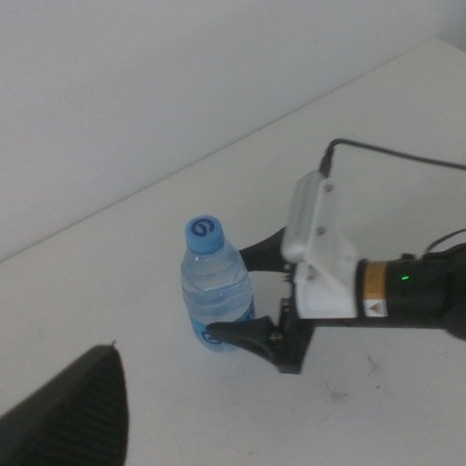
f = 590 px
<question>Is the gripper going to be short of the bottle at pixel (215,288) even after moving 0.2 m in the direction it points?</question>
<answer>yes</answer>
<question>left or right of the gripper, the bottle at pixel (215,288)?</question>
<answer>left</answer>
